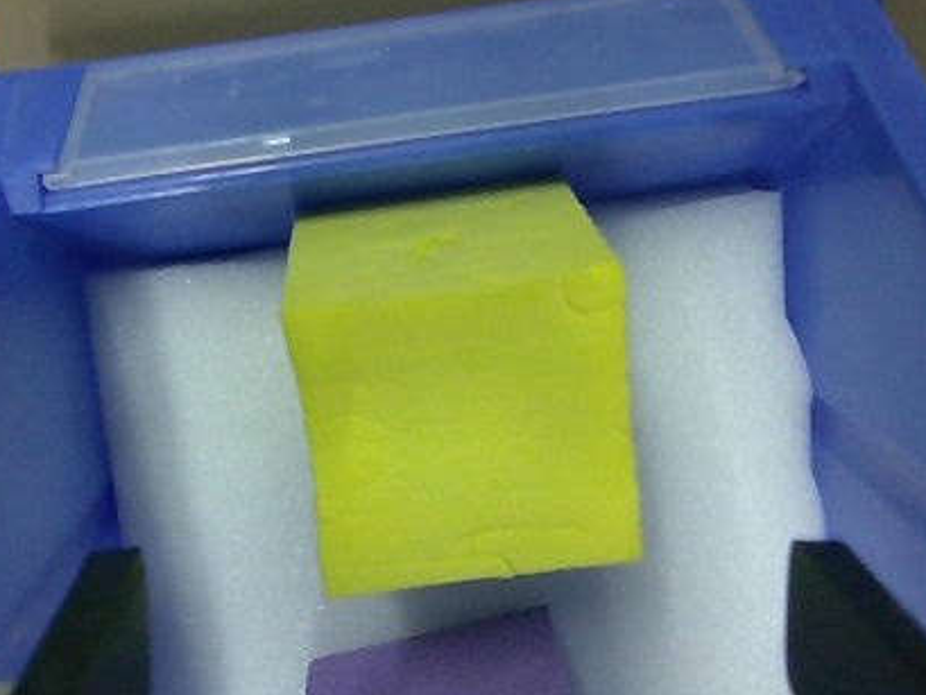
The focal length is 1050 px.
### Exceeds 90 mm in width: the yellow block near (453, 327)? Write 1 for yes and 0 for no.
0

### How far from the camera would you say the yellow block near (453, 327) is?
About 190 mm.

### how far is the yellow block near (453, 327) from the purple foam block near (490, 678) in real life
104 mm

